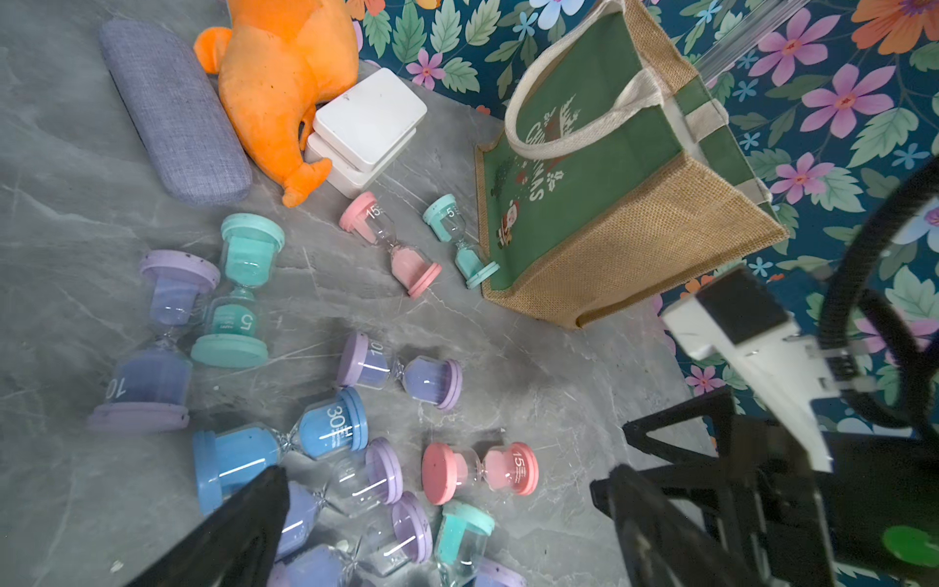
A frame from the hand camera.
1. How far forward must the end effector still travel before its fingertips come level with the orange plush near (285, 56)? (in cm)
Approx. 28.1 centimetres
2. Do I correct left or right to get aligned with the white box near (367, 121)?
Left
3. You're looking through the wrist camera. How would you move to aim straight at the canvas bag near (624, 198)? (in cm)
Right: 14.3 centimetres; up: 3.1 centimetres
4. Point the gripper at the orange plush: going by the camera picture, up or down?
Up
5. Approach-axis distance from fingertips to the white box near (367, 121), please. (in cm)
Approx. 30.7 centimetres
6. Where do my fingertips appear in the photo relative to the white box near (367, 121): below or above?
Below
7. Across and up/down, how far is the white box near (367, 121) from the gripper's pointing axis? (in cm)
Left: 8.7 centimetres; up: 8.5 centimetres
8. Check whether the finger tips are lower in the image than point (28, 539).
No
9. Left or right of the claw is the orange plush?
Left
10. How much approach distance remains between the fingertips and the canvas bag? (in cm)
Approx. 21.6 centimetres
